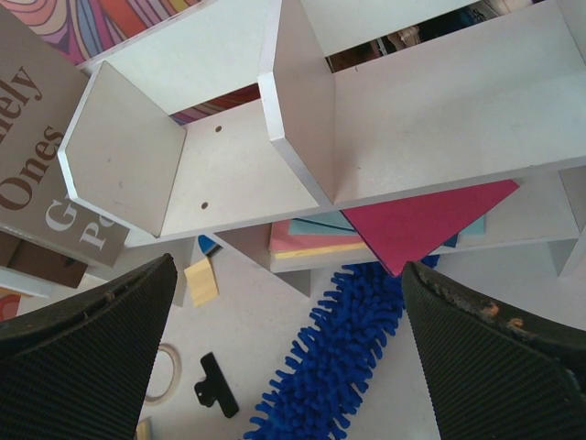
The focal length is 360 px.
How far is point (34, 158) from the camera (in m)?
0.30
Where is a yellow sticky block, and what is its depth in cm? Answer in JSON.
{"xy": [200, 274], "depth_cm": 64.5}
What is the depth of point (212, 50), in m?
0.32
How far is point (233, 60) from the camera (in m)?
0.33
